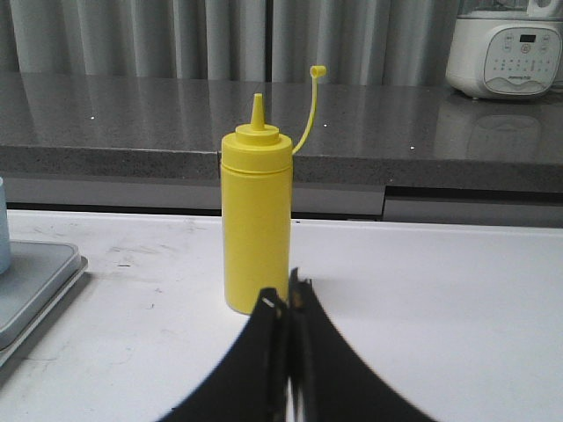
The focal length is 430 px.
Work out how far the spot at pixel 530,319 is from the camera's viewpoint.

16.3 inches.

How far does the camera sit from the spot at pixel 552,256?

20.6 inches.

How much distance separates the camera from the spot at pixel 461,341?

15.1 inches.

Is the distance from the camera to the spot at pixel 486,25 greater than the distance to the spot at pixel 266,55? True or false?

False.

